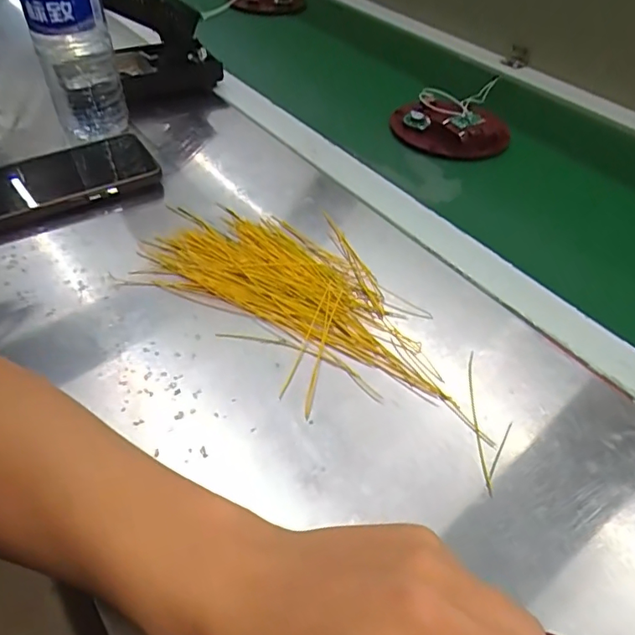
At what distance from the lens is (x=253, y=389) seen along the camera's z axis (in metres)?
0.306

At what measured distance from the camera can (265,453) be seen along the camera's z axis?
0.920 feet

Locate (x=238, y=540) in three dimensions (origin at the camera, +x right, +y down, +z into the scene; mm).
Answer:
(-31, 87, 203)

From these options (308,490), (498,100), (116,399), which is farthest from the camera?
(498,100)

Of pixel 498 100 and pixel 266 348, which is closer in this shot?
pixel 266 348

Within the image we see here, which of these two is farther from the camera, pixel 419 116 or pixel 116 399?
pixel 419 116

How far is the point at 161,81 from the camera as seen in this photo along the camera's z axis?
558 millimetres

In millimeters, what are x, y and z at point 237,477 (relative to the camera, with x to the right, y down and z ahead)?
(-41, 83, 269)

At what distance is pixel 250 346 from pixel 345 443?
8.8cm

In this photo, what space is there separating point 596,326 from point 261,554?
0.903ft

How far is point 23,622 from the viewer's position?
97.7cm

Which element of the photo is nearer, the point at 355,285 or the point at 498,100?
the point at 355,285

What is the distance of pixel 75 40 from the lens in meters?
0.469

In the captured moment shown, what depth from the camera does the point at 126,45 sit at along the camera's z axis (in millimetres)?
593

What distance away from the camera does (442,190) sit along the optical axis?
1.518 ft

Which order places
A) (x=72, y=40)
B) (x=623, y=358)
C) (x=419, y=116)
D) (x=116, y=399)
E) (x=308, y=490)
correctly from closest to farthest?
(x=308, y=490) → (x=116, y=399) → (x=623, y=358) → (x=72, y=40) → (x=419, y=116)

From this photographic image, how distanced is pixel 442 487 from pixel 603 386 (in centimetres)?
12.7

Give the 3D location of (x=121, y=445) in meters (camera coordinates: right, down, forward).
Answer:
(-0.091, 0.059, 0.241)

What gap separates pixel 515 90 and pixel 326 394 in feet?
1.640

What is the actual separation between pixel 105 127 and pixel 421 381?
0.424m

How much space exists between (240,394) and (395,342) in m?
0.106

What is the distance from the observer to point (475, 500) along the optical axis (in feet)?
0.872

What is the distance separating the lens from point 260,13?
2.561 ft
